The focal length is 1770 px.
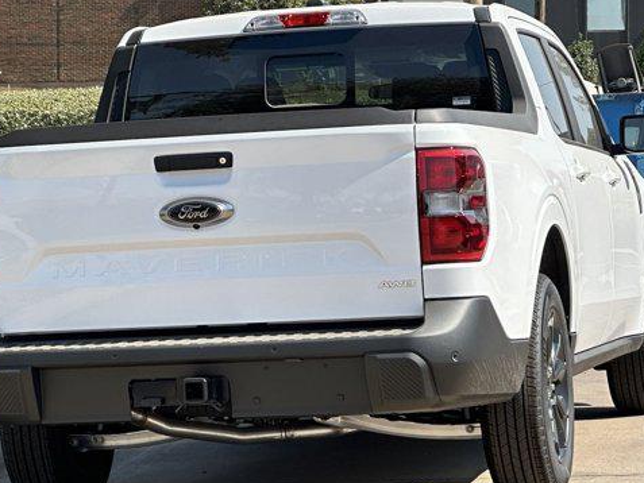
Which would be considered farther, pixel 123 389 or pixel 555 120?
pixel 555 120

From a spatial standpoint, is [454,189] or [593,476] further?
[593,476]

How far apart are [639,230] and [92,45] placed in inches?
1938

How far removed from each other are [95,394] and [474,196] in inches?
61.7

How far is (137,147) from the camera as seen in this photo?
6.43 m

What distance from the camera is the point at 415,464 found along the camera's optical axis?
8341mm

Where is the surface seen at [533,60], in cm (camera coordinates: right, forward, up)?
(97, 812, 83)

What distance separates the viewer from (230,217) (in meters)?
6.36

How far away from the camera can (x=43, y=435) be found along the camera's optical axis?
7206mm

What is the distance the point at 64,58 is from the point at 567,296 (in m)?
50.8

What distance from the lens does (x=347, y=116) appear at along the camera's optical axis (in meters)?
6.26

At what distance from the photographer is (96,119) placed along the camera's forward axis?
8.00m

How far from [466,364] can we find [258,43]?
230cm

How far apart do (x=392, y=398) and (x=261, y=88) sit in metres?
2.17

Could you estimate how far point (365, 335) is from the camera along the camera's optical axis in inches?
245

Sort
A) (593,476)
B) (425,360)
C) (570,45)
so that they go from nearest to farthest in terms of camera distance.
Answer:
1. (425,360)
2. (593,476)
3. (570,45)

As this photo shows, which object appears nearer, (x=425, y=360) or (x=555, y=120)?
(x=425, y=360)

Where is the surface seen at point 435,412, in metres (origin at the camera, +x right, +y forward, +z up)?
(0.43, 6.79, -0.66)

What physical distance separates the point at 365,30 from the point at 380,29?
0.07 metres

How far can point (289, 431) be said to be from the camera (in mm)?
6661

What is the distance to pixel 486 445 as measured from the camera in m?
6.86

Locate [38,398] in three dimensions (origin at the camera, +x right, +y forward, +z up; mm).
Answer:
(-1044, 6498, -579)

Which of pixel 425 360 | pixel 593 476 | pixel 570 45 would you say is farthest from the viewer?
pixel 570 45
